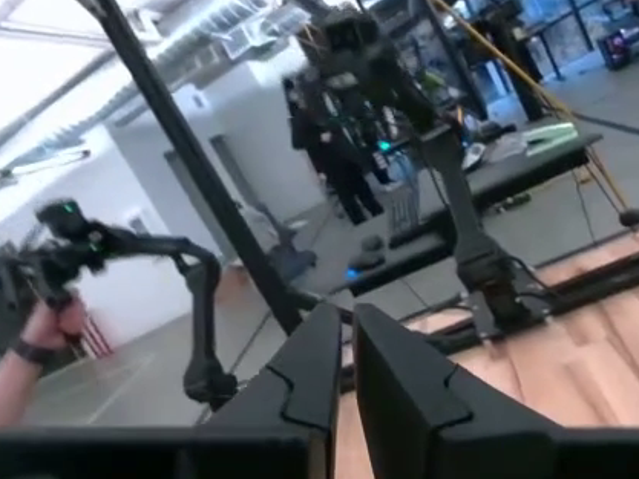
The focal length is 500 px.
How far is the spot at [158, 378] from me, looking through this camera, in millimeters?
Its depth is about 4557 mm.

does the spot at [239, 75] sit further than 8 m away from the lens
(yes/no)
no

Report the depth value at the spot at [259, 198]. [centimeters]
511.5 cm, roughly.

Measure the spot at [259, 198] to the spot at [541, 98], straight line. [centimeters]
Roughly 392.3 cm in a straight line.

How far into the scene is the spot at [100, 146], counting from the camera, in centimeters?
Roughly 471.6 cm.

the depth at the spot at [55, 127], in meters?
The depth is 4.299 m.

